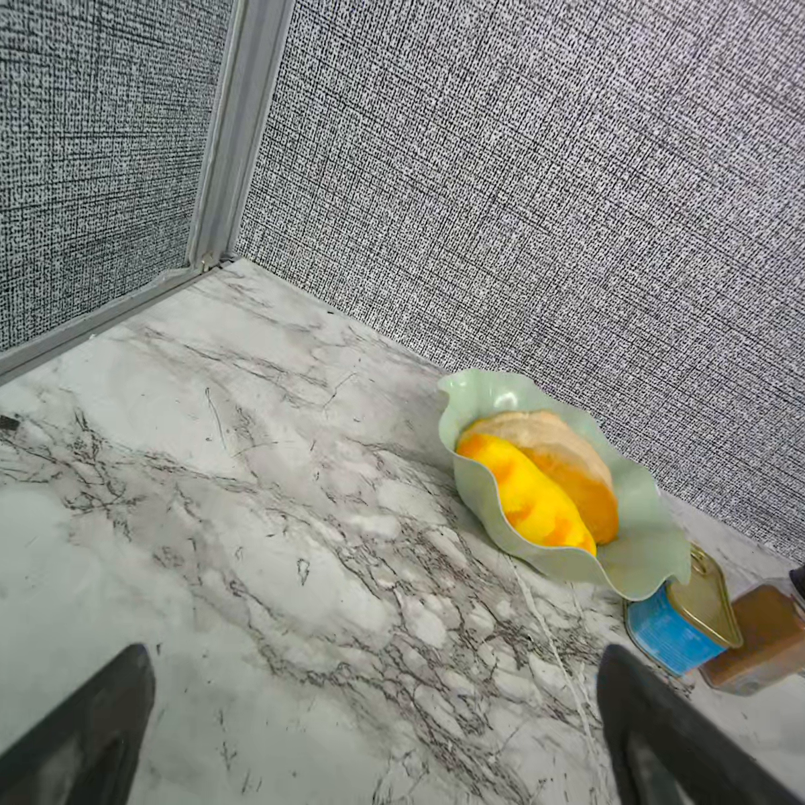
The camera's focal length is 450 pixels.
Prompt: Assuming grippers parked at each side edge of the image and the closer one picks things up, will the left gripper pick up the spice jar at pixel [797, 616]?
Response: no

Prompt: Between saying the tin at pixel [681, 624] is on the photo's right and saying it is on the photo's left, which is accurate, the first or the second?
Response: the first

Prompt: If the robot turns its camera a little to the right, does the spice jar move toward the middle of the view?
Response: yes

